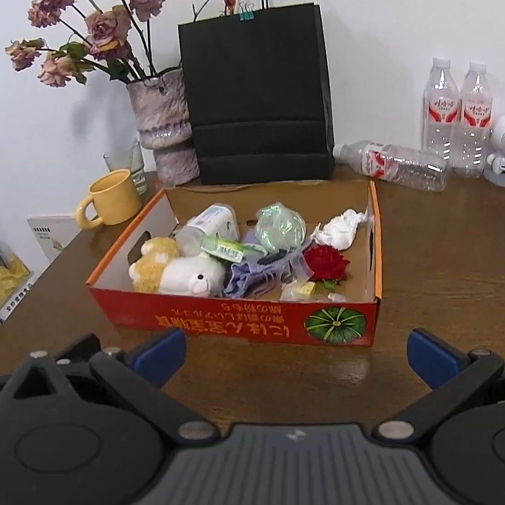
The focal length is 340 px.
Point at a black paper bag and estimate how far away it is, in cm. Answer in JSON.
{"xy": [257, 84], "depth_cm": 52.3}
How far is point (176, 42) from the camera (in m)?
0.590
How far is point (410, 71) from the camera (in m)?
0.550
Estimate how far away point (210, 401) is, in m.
0.300
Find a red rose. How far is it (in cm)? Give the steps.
Location: (326, 263)
Endpoints: (306, 262), (349, 263)
Size in pixels = sqrt((349 - 306)^2 + (263 - 262)^2) = 43 px
Physical size ≈ 5.4 cm
Depth = focal length * physical size / size in pixels = 340 * 5.4 / 43 = 42.7 cm
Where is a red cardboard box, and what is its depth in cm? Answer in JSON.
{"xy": [260, 319], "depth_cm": 32.2}
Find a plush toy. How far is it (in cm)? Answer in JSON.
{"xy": [158, 251], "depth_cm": 40.4}
